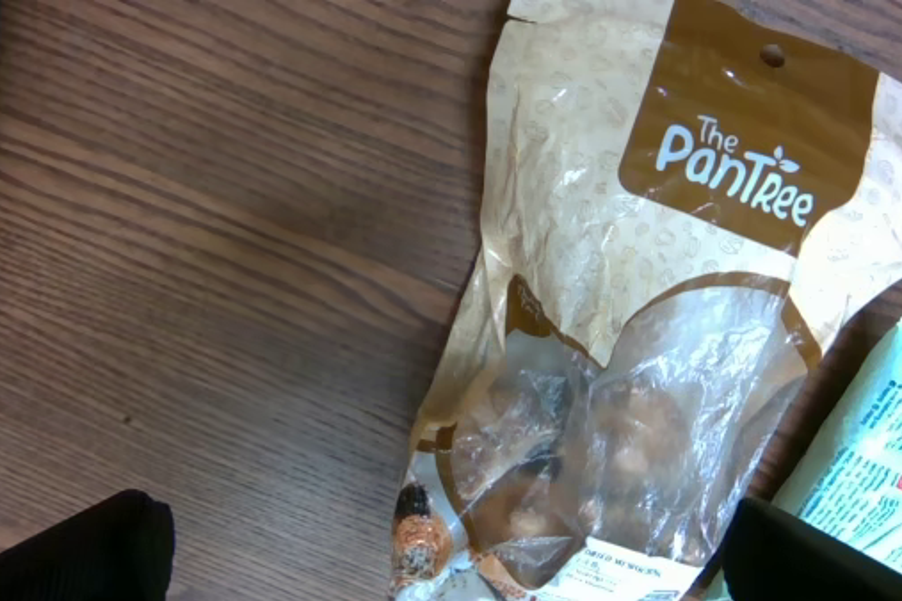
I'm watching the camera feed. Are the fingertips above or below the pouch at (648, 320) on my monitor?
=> below
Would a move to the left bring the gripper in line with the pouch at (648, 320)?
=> no
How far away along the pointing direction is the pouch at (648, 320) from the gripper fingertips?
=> 8.3 centimetres
